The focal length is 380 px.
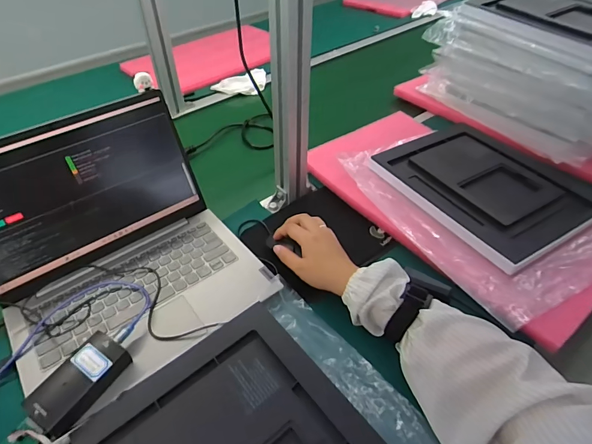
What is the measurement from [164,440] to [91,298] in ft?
0.76

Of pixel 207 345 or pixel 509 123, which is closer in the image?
pixel 207 345

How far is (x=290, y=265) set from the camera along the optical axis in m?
0.54

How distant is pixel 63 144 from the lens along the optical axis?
0.51 metres

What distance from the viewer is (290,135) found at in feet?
1.89

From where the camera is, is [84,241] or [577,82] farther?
[577,82]

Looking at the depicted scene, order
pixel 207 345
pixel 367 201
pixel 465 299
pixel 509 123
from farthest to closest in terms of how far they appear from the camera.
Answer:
pixel 509 123, pixel 367 201, pixel 465 299, pixel 207 345

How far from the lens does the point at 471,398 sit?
379 mm

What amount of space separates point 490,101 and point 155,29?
0.71 metres

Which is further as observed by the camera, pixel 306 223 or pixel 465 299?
pixel 306 223

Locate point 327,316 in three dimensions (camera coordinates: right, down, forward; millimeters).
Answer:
(42, 127, 511)

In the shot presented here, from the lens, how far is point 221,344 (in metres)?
0.45

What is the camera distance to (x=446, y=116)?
840 mm

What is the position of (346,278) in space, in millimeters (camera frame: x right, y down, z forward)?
(66, 74, 497)

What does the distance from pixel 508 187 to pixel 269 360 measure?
0.47 m

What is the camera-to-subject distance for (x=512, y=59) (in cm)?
73.6

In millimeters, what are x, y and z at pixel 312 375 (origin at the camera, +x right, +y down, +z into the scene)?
(17, 171, 423)

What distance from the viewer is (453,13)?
0.84 metres

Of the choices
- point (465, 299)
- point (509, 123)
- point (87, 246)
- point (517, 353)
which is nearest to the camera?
point (517, 353)

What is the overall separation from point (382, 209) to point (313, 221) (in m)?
0.14

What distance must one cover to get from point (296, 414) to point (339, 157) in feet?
1.49

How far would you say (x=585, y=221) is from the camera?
0.56 m

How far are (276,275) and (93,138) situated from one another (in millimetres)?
326
